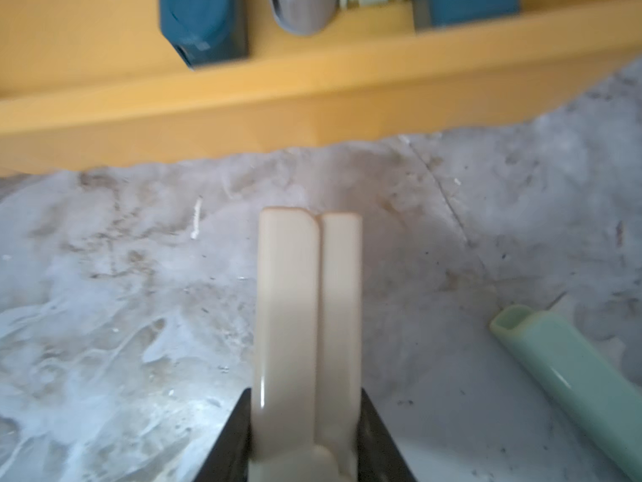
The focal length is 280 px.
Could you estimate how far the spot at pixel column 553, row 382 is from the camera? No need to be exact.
10 cm.
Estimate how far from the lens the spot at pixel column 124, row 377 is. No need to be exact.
13 cm.
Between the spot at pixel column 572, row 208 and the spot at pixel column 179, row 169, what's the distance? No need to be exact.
17 cm.
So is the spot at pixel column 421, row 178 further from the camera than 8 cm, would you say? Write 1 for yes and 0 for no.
1
